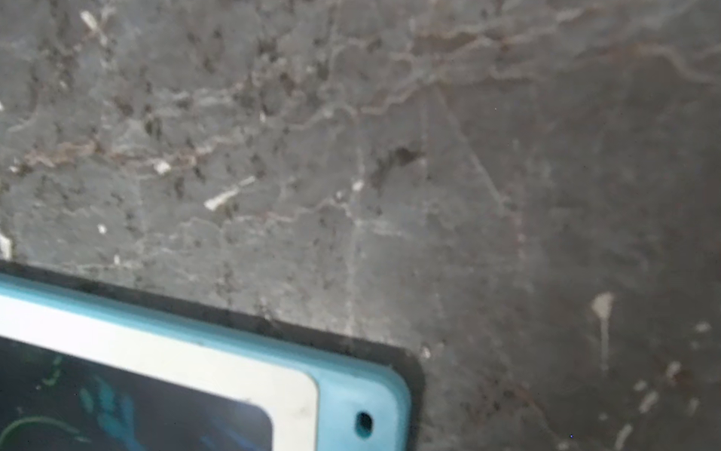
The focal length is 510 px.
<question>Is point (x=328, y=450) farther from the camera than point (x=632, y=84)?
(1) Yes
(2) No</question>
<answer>1</answer>
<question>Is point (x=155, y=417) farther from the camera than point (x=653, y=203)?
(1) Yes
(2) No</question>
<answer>1</answer>
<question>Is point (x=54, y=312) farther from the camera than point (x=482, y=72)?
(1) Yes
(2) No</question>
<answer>1</answer>
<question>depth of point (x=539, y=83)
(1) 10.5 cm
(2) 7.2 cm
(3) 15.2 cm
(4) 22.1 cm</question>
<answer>2</answer>
